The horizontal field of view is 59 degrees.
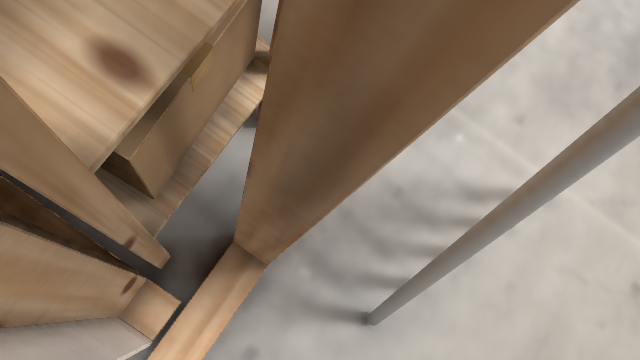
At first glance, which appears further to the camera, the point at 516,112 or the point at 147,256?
the point at 516,112

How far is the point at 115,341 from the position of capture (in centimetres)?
83.6

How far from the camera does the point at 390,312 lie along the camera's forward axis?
1.06m

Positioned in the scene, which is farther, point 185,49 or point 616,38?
point 616,38

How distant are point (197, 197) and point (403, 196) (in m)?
0.46

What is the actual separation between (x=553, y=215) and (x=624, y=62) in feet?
1.56

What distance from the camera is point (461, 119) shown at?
53.23 inches

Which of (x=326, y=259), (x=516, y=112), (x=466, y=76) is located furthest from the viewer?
(x=516, y=112)

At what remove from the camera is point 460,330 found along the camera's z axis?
1240 mm

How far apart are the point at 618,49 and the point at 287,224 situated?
47.69 inches

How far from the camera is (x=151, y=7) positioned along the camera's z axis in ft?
1.60

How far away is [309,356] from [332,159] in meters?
0.88

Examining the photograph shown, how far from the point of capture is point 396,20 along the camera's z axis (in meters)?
0.21

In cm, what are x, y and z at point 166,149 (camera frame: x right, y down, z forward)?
(-21.2, -4.2, 78.0)

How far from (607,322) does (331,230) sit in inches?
26.66

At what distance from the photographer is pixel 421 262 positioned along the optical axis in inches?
49.55

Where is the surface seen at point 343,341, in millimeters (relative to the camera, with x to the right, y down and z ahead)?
(50, 341, 1192)

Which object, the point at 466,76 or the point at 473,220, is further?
the point at 473,220

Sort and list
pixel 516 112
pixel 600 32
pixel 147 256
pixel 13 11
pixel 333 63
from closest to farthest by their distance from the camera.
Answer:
pixel 333 63 → pixel 13 11 → pixel 147 256 → pixel 516 112 → pixel 600 32

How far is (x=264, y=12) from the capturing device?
4.345ft

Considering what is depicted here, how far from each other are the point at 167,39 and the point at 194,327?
0.76m

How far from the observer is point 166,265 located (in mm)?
1164

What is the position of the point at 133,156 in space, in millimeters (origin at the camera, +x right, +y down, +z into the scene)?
(-217, -27, 657)
